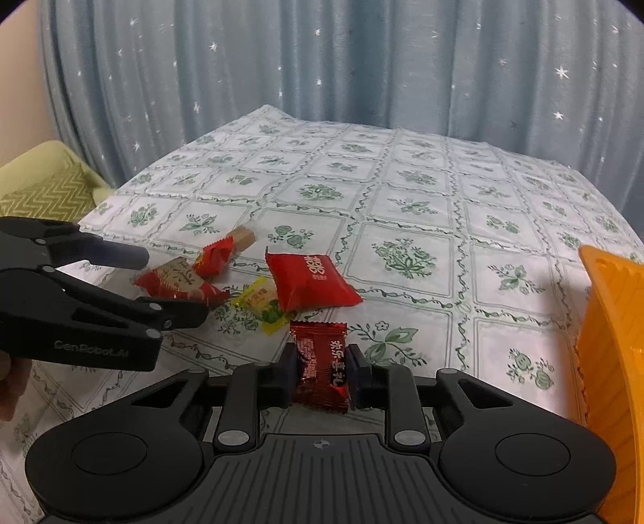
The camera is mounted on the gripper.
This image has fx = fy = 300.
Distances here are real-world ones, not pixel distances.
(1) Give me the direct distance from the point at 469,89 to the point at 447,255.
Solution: 0.502 m
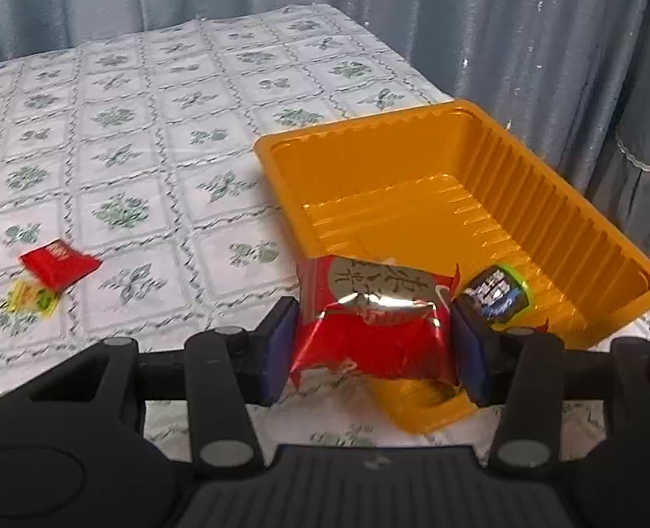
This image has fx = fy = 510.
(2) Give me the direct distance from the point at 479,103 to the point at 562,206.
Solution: 1.047 m
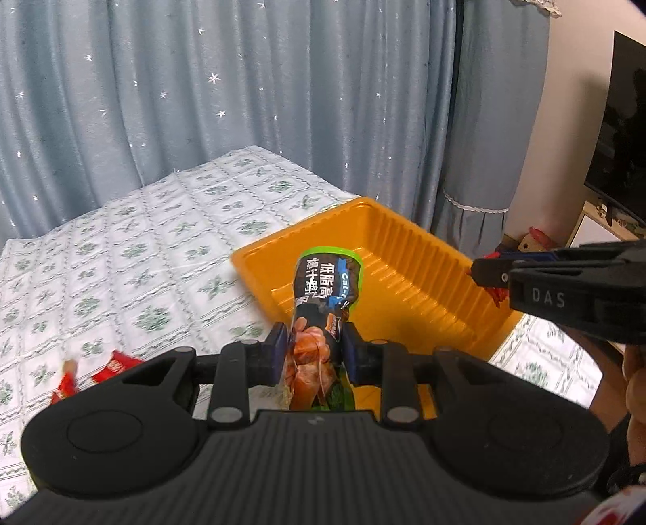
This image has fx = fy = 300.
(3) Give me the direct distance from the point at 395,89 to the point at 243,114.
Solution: 0.689 m
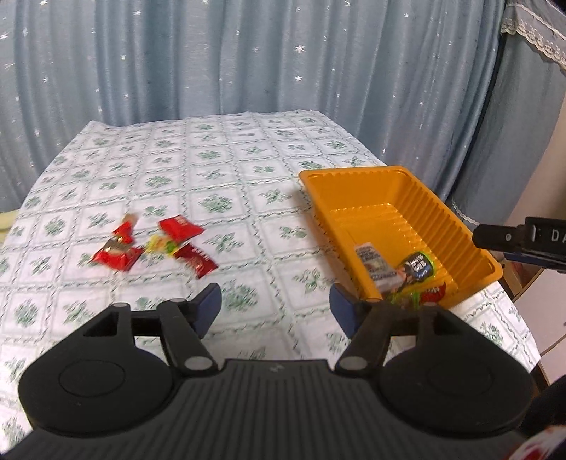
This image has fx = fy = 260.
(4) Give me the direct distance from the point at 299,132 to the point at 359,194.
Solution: 0.319 m
